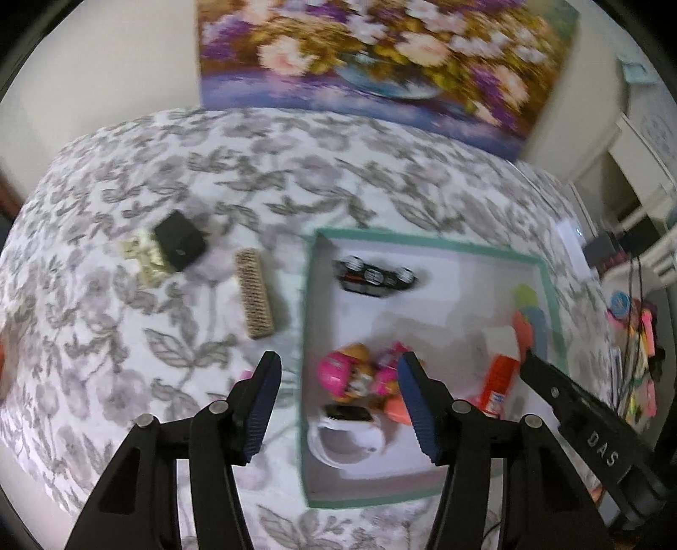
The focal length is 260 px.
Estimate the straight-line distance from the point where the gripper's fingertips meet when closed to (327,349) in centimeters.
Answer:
8.7

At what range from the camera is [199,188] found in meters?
0.27

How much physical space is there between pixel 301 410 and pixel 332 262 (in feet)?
0.45

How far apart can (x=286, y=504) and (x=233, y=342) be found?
152mm

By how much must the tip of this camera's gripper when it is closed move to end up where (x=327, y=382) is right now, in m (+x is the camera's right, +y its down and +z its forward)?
(-0.007, 0.030, 0.045)

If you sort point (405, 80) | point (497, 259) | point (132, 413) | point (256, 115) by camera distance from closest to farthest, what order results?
1. point (132, 413)
2. point (497, 259)
3. point (405, 80)
4. point (256, 115)

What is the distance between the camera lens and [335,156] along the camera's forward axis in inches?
12.10

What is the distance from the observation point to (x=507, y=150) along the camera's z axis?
0.36 metres

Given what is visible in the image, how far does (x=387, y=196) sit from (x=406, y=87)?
0.21 m

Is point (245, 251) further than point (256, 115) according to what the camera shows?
No

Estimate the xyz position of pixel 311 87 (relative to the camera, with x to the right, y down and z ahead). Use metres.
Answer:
(-0.041, -0.320, 0.317)

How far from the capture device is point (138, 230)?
238mm

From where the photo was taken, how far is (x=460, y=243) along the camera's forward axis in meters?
0.24

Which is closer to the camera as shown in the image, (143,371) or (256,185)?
(143,371)

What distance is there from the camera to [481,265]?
0.879 ft

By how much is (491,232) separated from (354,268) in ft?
0.71

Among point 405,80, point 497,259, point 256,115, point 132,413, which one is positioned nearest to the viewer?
point 132,413

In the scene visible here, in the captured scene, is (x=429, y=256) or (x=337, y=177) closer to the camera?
(x=429, y=256)

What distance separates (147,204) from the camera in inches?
9.93

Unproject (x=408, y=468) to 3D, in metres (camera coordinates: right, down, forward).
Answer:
(0.063, 0.156, 0.184)

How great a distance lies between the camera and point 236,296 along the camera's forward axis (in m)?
0.23

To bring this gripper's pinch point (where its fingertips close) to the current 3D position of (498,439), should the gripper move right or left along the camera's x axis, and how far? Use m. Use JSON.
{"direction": "right", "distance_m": 0.051}

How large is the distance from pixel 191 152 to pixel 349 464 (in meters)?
0.42

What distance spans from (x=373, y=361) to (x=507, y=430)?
133mm

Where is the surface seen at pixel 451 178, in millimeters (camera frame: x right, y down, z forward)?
(164, -160, 322)

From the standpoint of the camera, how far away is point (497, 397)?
17.6cm

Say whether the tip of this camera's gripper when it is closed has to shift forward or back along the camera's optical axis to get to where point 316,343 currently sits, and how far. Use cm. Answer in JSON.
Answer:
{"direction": "forward", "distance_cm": 8.6}
